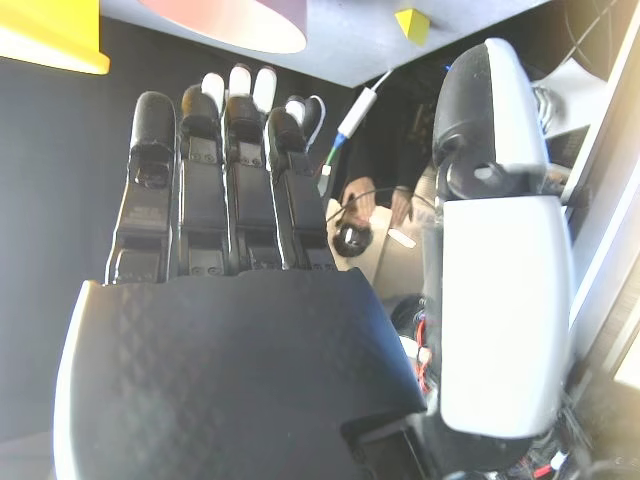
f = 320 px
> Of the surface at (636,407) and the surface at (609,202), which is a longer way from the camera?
surface at (609,202)
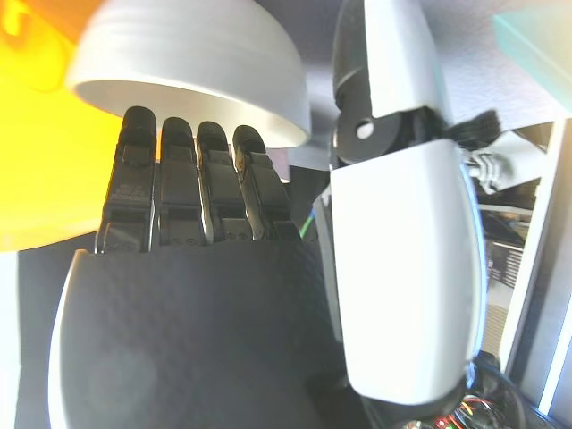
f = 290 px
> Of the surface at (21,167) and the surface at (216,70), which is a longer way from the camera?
surface at (21,167)
